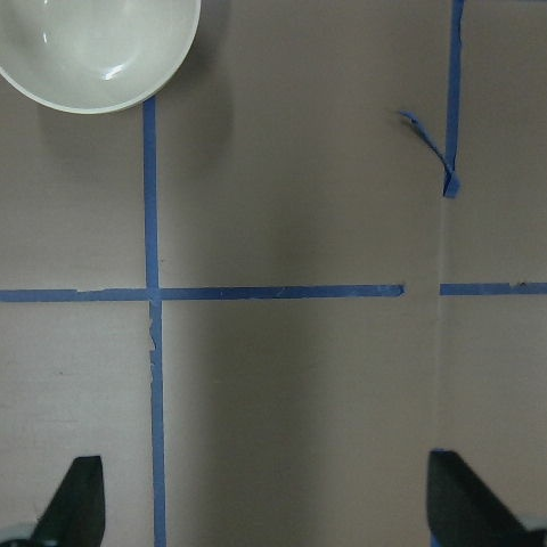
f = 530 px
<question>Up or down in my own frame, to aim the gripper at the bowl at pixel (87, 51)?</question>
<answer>up</answer>
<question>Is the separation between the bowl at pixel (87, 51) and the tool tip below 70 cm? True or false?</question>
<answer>true</answer>
